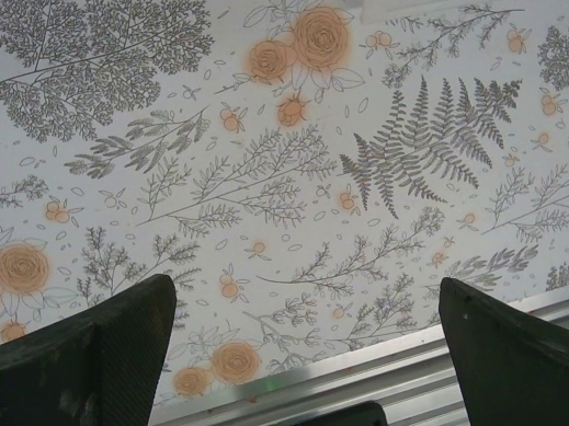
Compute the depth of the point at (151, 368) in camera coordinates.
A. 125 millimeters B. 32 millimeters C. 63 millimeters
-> A
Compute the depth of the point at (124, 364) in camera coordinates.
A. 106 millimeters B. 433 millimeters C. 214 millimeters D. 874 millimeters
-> A
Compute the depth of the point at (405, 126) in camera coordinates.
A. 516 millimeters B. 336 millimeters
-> B
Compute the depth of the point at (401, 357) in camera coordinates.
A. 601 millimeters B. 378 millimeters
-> B
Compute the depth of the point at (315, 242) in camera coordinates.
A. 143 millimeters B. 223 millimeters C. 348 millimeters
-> C
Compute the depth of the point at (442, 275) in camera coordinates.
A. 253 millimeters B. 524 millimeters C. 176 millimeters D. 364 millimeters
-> D
